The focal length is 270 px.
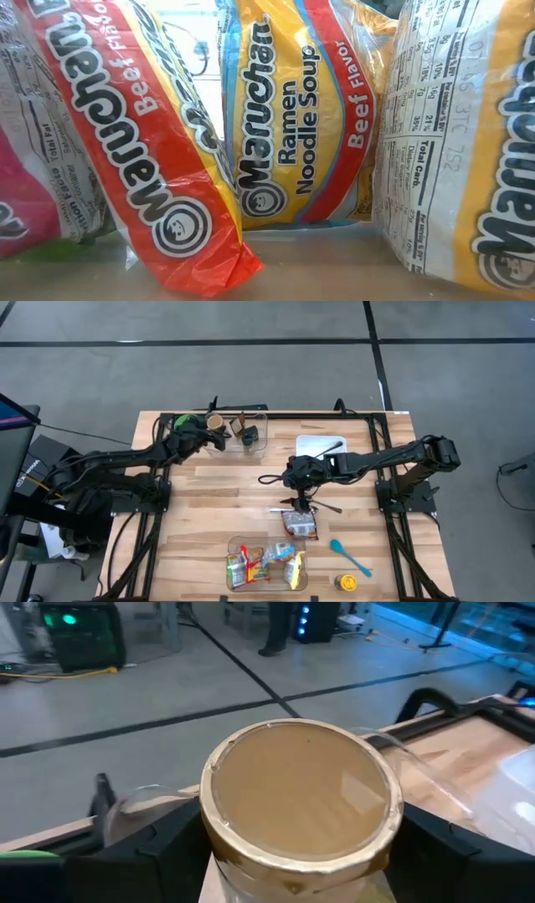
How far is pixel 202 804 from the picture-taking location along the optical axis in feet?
0.268

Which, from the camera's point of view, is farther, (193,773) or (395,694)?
(395,694)

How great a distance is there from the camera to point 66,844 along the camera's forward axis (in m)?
0.238

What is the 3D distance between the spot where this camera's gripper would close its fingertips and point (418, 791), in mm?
329

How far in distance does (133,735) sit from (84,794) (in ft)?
1.680

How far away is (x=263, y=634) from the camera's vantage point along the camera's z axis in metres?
3.595

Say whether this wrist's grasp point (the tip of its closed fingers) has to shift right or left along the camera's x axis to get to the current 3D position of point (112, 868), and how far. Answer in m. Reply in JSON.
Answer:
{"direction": "left", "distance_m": 0.037}

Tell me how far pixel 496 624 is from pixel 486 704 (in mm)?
4357

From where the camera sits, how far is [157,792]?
29.7 cm

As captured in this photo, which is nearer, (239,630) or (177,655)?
(177,655)

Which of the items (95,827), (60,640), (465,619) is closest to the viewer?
(95,827)

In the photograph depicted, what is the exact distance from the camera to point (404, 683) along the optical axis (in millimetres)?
2982

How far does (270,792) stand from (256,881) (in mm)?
33

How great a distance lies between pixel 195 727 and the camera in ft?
6.231

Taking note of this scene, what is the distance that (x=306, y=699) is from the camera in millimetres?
2414

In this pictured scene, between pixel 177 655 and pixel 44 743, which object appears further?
pixel 177 655

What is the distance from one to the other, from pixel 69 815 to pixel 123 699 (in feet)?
3.490

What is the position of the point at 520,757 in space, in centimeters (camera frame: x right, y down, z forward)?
(30.2, 0.2, 32.1)

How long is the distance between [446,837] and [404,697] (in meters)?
2.992

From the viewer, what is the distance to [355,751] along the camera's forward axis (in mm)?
99

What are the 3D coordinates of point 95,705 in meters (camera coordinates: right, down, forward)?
(-1.263, -0.356, 1.945)

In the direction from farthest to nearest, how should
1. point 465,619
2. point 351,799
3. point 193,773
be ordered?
point 465,619 > point 193,773 > point 351,799

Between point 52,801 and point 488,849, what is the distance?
1698 mm

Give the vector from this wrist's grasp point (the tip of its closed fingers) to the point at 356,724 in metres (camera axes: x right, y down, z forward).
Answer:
(0.694, -0.266, 2.072)

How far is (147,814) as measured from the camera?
0.905ft

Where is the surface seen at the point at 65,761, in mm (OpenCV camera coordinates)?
(-1160, 35, 1526)

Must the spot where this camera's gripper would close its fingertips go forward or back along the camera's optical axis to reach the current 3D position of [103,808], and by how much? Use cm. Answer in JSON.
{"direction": "forward", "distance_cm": 13.8}
